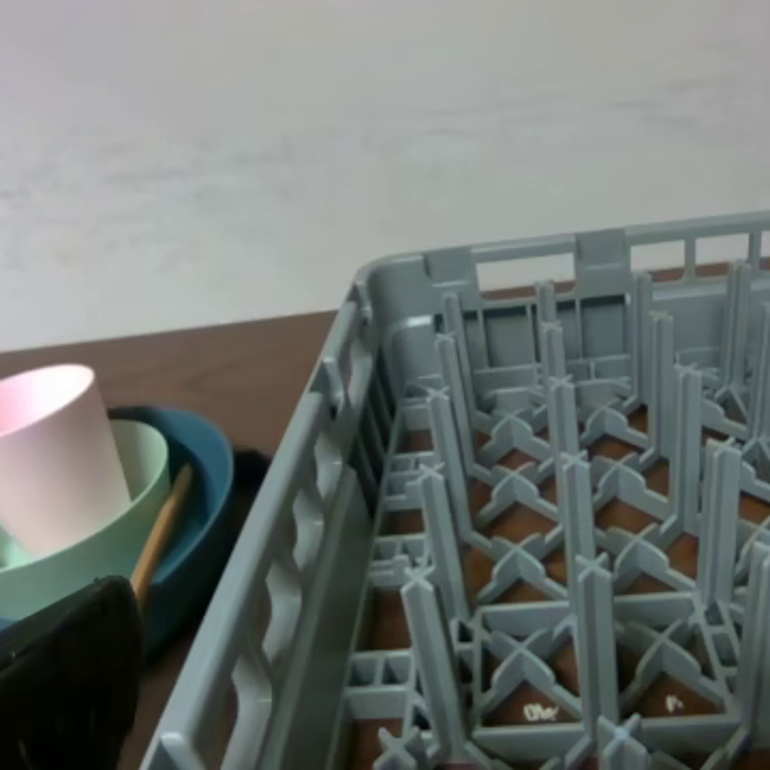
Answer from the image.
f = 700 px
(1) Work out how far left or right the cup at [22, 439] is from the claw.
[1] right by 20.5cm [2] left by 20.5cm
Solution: 2
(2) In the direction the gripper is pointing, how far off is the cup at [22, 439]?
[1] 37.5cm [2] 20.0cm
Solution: 2
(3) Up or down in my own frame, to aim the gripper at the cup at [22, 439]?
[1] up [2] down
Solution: 2
